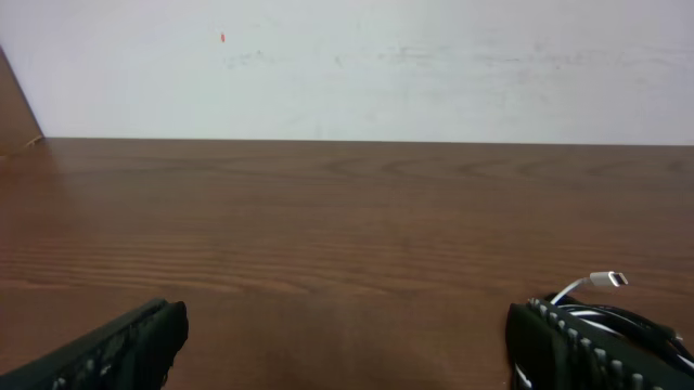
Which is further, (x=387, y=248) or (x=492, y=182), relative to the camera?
(x=492, y=182)

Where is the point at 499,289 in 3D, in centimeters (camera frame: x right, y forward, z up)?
(13.9, 32.5, -8.7)

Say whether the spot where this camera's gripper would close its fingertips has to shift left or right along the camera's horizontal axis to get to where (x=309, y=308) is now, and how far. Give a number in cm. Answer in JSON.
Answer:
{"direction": "left", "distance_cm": 3.4}

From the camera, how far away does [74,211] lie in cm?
42.6

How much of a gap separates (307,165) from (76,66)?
41.1cm

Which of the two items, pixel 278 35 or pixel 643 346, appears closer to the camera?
pixel 643 346

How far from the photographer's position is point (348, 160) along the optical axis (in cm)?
55.0

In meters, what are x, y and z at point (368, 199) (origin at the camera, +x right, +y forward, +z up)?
(0.024, 0.455, -0.006)

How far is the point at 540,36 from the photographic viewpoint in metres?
0.53

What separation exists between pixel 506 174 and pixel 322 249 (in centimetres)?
30.9

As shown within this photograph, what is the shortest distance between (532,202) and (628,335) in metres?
0.21

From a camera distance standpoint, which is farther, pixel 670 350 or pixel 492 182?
pixel 492 182

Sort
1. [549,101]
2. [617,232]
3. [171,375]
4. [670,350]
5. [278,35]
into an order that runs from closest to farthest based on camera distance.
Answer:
1. [171,375]
2. [670,350]
3. [617,232]
4. [278,35]
5. [549,101]

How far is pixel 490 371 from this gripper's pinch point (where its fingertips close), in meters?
0.22

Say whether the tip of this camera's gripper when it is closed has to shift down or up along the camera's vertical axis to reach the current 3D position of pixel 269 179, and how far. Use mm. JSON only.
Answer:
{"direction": "up", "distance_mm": 57}

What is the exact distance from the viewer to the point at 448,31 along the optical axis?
525mm

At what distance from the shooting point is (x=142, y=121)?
1.983ft

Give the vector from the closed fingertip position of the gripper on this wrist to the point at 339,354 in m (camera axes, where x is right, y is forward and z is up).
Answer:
(-0.006, 0.173, -0.088)

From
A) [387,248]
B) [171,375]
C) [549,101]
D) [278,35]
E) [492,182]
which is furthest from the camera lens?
[549,101]

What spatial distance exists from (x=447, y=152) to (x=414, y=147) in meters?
0.05

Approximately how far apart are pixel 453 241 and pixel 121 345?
35.5 cm

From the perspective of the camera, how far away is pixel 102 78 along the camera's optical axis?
1.870 feet

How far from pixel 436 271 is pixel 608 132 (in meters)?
0.48

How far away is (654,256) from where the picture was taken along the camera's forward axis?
366mm

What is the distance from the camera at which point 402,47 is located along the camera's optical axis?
53.6 centimetres

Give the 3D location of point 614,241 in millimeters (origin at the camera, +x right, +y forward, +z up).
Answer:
(294, 387, -51)

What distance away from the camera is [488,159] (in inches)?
21.94
